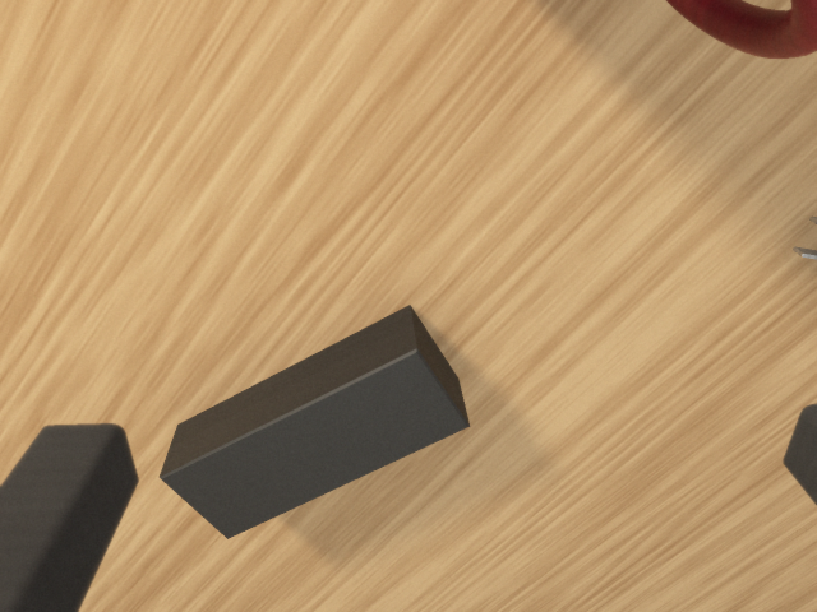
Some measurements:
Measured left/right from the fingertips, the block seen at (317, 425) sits 3.7 centimeters to the left.
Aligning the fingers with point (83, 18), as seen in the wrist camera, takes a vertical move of 4.2 centimeters up.
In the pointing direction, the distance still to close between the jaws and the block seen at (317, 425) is 12.1 centimeters.
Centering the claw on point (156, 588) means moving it 13.2 centimeters to the left and 22.6 centimeters down.
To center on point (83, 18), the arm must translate left.
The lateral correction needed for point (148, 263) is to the left.
